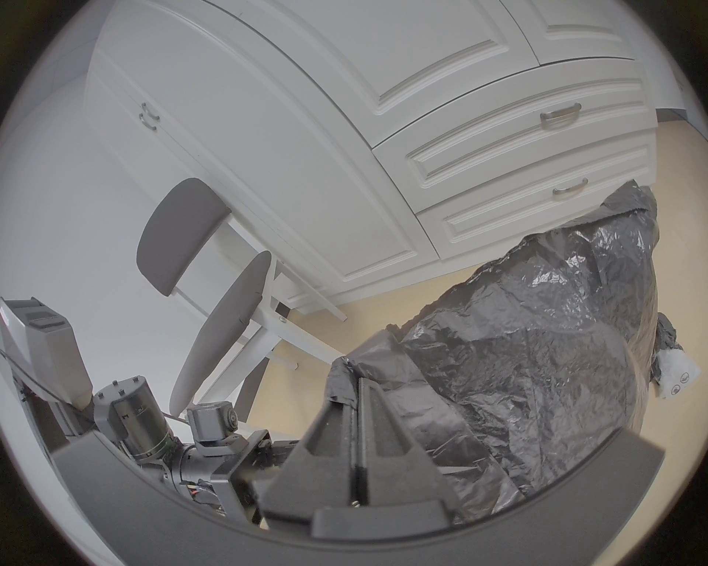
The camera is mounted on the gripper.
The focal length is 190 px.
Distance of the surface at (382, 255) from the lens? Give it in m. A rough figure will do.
around 0.59m
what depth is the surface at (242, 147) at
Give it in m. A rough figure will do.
around 0.38m
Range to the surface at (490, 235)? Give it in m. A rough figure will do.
around 0.44m
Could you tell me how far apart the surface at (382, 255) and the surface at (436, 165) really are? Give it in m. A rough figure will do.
around 0.31m
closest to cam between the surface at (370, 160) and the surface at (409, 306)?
the surface at (370, 160)
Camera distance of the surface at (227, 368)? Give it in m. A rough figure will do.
around 0.30m
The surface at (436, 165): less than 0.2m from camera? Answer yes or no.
no
